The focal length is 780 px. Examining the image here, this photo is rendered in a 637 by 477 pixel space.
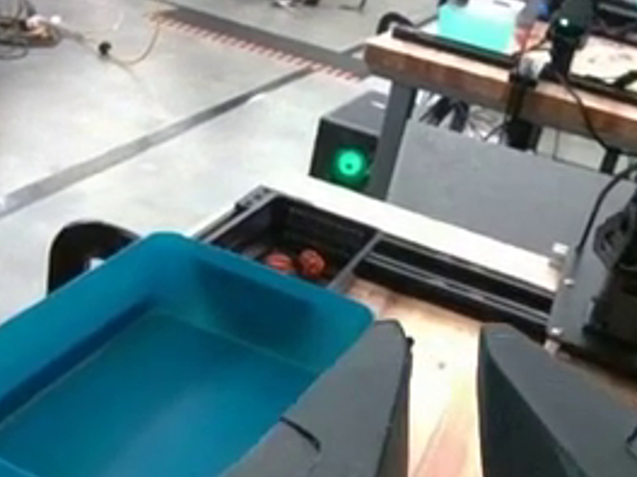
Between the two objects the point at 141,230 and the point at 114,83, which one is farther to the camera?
the point at 114,83

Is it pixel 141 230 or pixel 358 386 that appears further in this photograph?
pixel 141 230

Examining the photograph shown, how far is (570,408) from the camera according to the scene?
0.075 meters

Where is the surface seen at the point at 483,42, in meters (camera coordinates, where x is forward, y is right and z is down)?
(1.853, 0.400, -0.474)

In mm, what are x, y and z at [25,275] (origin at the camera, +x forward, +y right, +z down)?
(2220, -803, 102)

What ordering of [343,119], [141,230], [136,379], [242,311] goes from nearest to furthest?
[136,379], [242,311], [343,119], [141,230]

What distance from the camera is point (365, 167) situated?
2224mm

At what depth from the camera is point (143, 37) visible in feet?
15.078

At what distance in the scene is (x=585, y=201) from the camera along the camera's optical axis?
1532 mm

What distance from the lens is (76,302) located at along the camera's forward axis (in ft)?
1.735

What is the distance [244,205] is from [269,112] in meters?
3.122

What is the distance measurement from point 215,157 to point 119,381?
2.697 m

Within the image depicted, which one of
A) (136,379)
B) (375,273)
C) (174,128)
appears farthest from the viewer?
(174,128)

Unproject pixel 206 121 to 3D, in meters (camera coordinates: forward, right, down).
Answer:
(3.536, -0.494, -0.524)

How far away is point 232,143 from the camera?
133.39 inches

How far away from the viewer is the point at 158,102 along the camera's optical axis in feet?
11.969

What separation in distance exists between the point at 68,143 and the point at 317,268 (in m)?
2.595

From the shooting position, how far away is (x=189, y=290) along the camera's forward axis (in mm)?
612

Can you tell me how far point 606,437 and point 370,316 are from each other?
48.6 cm

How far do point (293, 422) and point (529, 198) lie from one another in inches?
62.00

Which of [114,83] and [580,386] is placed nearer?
[580,386]

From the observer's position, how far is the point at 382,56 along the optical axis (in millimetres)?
1724

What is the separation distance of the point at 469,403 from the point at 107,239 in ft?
1.016
